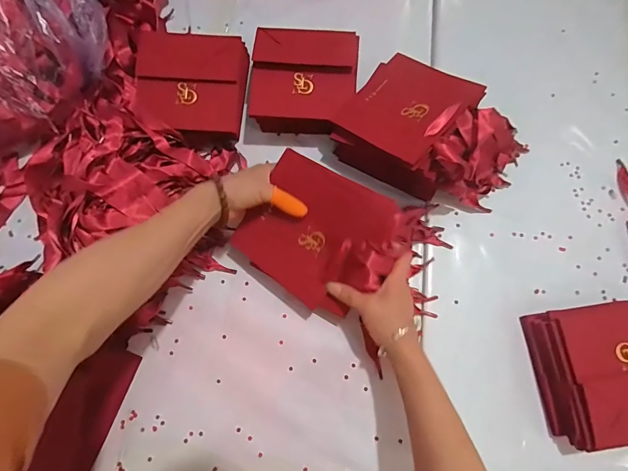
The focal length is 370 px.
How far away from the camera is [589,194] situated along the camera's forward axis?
1.722ft

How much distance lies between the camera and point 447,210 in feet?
1.71

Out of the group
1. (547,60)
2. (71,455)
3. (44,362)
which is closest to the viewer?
(44,362)

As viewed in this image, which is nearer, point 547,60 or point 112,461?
point 112,461

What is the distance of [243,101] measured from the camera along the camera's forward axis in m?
0.54

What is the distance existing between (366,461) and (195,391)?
22.5cm

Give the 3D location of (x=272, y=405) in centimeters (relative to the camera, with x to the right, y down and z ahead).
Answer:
(-5.1, 21.0, 46.4)

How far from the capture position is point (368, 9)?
2.058 feet

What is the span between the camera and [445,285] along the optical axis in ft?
1.63

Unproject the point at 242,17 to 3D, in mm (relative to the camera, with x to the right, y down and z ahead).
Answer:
(-120, -366, 630)

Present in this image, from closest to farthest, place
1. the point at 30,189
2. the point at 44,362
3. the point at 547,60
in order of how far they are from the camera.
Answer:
1. the point at 44,362
2. the point at 30,189
3. the point at 547,60

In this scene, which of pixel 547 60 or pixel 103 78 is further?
pixel 547 60

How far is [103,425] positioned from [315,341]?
10.61 inches

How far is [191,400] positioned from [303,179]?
0.31 metres

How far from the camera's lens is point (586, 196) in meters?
0.52

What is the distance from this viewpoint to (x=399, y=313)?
1.352 feet

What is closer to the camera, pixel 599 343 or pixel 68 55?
pixel 599 343

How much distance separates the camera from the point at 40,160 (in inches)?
18.87

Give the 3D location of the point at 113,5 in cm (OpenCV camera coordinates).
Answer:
(-31.6, -36.3, 59.6)

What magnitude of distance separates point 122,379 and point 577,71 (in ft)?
2.58

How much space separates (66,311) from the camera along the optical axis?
0.28 metres

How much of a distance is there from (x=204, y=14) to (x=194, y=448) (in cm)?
65.6

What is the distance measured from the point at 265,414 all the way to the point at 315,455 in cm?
7.7
